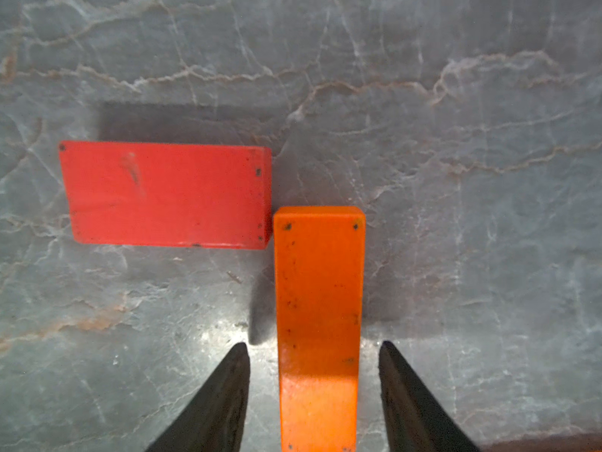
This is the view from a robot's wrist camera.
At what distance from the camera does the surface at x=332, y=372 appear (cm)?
8.2
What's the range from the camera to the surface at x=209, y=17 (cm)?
8.0
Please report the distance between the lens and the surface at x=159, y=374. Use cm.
11.4
